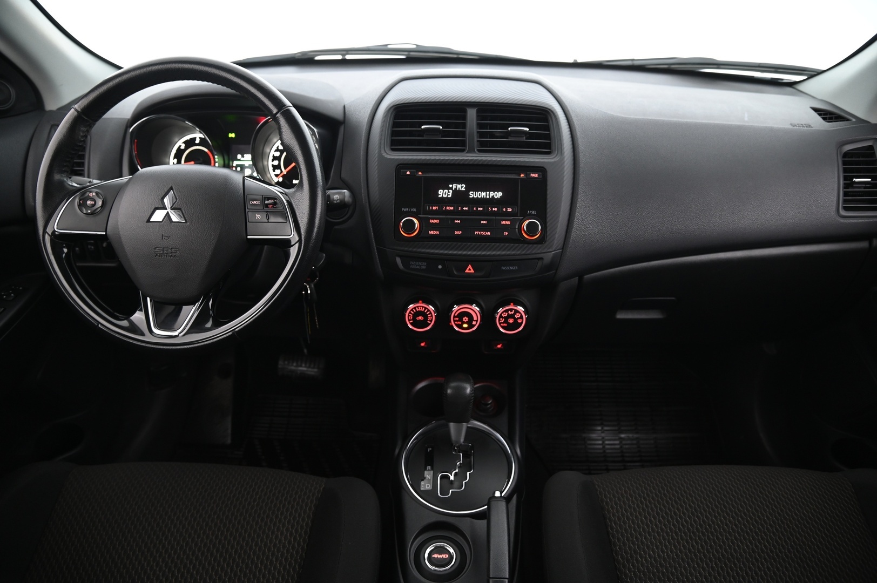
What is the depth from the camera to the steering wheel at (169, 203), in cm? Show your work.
Opposite edges: (176, 57), (176, 349)
Physical size across the view ≈ 37.6 cm
Size in pixels = 349 - 57 = 292 px
Focal length ≈ 580 px
Distance from the camera = focal length × physical size / size in pixels = 580 × 37.6 / 292 = 74.7 cm
